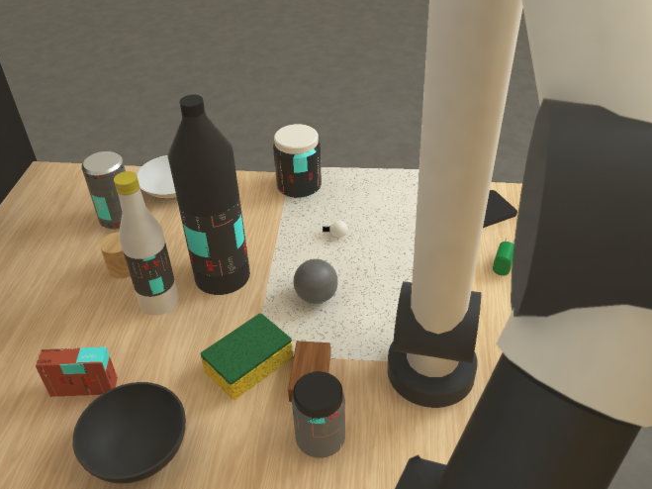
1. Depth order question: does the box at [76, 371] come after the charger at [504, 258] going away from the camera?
No
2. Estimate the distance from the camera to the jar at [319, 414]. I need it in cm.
Depth: 75.8cm.
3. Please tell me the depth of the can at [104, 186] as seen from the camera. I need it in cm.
Depth: 109.1cm.
